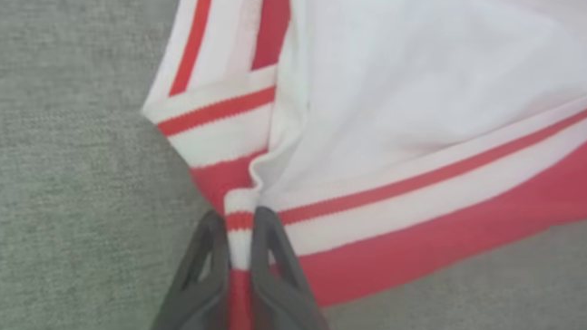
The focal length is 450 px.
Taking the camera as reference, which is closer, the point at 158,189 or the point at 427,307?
the point at 158,189

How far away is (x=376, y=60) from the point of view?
120 millimetres

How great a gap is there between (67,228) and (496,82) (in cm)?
13.0

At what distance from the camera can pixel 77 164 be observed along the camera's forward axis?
0.114 meters

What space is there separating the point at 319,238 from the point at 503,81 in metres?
0.075

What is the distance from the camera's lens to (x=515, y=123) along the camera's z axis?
5.73 inches

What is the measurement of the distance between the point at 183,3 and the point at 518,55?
10.1 centimetres

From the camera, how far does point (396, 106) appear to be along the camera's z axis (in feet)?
0.422

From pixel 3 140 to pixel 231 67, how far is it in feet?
0.204

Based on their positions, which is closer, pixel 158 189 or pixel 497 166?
pixel 158 189

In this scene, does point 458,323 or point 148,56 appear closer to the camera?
point 148,56

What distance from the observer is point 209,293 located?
0.249ft

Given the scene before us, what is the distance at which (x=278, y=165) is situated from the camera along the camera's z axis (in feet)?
0.376

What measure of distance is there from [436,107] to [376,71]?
0.025 metres

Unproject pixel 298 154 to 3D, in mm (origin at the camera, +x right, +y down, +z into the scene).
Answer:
(1, -3, 117)

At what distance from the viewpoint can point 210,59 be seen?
0.395ft

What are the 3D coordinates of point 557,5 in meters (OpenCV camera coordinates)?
(0.085, -0.051, 0.151)

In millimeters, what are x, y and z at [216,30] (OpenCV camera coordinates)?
(-21, -37, 123)

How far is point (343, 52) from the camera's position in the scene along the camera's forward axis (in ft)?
0.382

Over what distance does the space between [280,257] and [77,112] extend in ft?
0.226

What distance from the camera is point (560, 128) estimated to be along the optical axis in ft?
0.497
